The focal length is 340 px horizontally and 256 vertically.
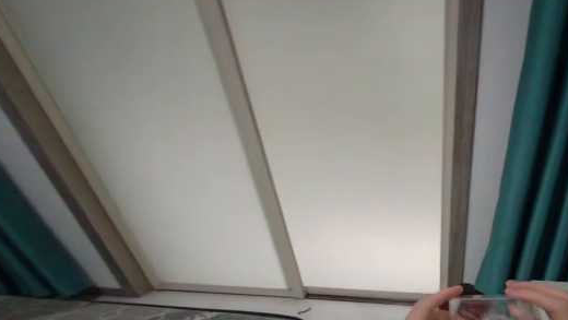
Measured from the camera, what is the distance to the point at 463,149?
1109 millimetres

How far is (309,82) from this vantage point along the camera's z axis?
1.440 metres

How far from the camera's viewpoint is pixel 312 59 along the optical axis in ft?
4.672

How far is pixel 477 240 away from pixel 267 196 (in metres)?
0.975

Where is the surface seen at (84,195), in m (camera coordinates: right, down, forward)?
(-0.837, 0.257, 2.073)

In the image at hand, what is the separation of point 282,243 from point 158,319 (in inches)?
33.35

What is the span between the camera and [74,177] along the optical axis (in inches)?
79.68

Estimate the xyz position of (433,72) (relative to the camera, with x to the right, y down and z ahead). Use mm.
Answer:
(482, -404, 1234)

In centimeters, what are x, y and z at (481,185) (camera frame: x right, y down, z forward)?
(62.8, 6.9, 107.2)

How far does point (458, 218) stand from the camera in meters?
1.164

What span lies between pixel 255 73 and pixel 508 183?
3.335 ft

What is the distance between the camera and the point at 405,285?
1571 mm

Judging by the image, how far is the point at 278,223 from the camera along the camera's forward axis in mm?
1764

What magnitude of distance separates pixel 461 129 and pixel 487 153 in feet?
0.432

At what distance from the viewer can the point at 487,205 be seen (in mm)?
1036

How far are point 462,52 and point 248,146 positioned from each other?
94.3 cm

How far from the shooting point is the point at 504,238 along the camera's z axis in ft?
3.240
